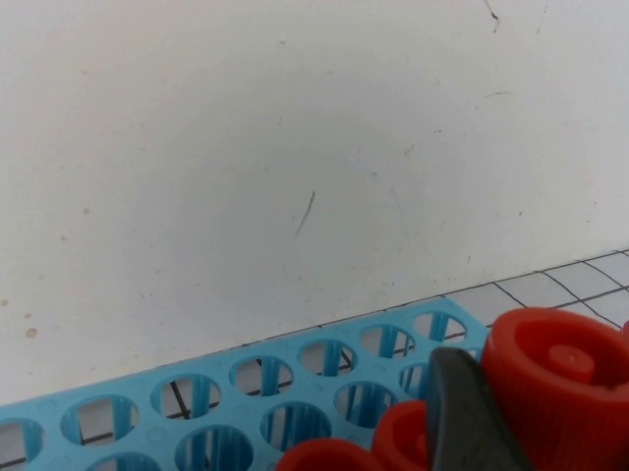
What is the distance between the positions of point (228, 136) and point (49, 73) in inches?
3.34

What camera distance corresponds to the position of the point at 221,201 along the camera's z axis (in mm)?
316

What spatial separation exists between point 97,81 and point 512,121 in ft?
0.82

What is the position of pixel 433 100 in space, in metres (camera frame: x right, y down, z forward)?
(0.067, -0.081, 0.346)

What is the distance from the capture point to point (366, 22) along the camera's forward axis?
0.992ft

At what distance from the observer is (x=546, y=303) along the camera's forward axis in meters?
0.43

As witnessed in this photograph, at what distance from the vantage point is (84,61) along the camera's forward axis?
252 millimetres

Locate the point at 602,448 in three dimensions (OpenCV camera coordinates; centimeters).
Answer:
(4.7, 3.4, 9.9)

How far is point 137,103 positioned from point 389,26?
0.439ft

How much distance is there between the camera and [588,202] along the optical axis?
1.504 feet

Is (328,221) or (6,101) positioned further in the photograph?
(328,221)

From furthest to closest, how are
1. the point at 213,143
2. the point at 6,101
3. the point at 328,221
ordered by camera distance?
the point at 328,221 → the point at 213,143 → the point at 6,101

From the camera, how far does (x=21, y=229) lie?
27.9 cm

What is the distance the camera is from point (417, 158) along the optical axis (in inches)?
14.23

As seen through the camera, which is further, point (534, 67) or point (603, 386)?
point (534, 67)

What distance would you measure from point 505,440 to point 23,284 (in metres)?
0.27

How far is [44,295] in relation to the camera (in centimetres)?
30.0

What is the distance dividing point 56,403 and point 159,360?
11.7 cm

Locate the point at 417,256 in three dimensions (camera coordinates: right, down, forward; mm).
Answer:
(67, 11, 401)

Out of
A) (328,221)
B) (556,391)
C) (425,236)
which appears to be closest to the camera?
(556,391)

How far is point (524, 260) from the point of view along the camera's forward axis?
456 mm

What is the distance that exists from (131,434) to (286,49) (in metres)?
0.19

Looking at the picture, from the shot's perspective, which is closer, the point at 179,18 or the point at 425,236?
the point at 179,18
